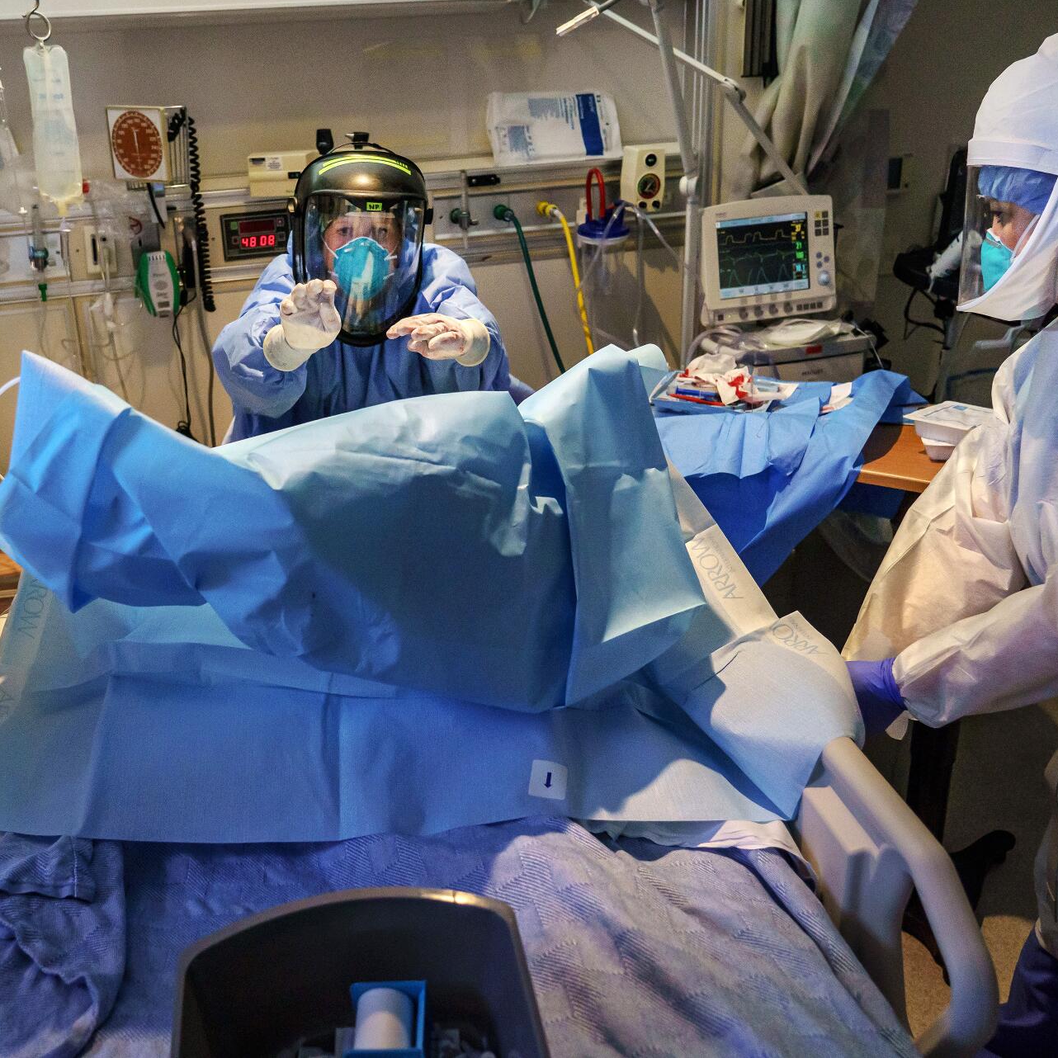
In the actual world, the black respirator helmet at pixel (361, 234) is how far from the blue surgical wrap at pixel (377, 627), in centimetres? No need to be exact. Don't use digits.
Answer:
Eighty-one centimetres
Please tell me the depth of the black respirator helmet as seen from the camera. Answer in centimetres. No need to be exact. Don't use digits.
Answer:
One hundred eighty-eight centimetres
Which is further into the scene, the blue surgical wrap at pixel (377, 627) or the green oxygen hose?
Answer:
The green oxygen hose
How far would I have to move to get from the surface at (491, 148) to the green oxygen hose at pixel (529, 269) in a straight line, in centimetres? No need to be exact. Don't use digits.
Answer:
Twenty-eight centimetres
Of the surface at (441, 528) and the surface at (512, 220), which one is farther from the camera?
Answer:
The surface at (512, 220)
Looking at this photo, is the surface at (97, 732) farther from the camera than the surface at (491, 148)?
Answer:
No
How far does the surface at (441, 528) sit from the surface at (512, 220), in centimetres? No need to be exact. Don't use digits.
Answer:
One hundred sixty-three centimetres
